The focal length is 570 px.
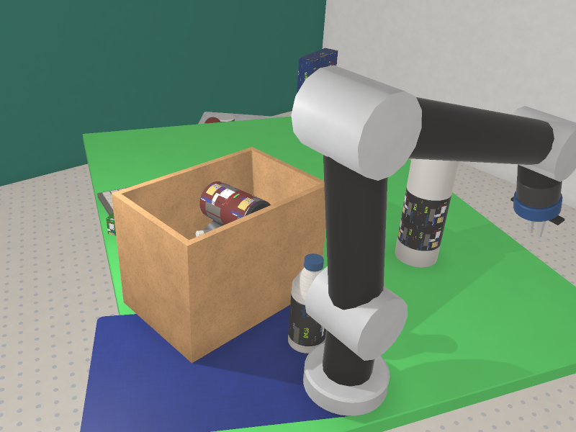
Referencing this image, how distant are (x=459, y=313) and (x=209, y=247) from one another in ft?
1.628

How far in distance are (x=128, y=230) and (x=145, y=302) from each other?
0.128 m

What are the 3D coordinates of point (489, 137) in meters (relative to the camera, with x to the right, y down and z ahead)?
(0.272, -0.106, 0.776)

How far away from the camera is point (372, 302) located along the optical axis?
0.751 metres

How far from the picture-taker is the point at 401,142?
619 mm

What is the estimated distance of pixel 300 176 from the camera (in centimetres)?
101.4

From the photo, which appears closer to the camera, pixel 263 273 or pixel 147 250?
pixel 147 250

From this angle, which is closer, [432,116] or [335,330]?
[432,116]

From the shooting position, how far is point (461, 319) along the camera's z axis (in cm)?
103.4

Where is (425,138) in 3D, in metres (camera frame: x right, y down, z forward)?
(0.161, -0.091, 0.675)

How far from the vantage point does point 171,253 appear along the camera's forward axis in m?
0.835

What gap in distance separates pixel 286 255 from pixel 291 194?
0.131 meters

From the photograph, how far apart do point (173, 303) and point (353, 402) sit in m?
0.306

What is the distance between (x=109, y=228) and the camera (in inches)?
47.34

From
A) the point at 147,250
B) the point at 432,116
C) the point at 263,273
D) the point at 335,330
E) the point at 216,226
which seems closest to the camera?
the point at 432,116

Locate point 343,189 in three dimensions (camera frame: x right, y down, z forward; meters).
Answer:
(0.063, -0.031, 0.651)

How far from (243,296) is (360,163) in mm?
414

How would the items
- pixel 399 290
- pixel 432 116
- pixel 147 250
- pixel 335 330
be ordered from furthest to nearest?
pixel 399 290, pixel 147 250, pixel 335 330, pixel 432 116

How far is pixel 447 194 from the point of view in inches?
43.11

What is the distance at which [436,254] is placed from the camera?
3.844 ft

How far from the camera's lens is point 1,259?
2.664 meters

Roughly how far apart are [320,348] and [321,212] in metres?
0.237
